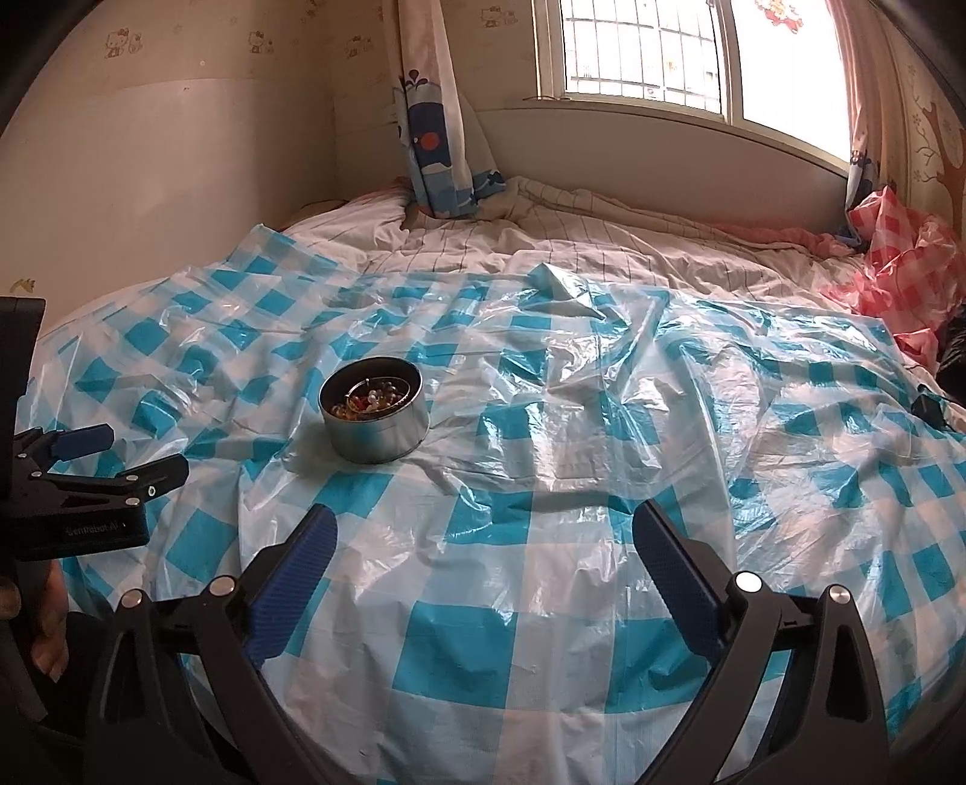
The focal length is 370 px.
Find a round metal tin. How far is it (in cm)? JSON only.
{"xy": [375, 422], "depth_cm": 28.6}
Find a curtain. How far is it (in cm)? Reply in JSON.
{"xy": [435, 133], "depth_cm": 83.3}
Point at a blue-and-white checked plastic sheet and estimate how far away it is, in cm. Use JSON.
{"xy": [543, 604], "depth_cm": 17.8}
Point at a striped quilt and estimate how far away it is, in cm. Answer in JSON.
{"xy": [604, 241], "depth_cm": 81.9}
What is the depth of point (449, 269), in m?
0.714
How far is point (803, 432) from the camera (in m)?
0.265
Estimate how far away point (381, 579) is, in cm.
19.6
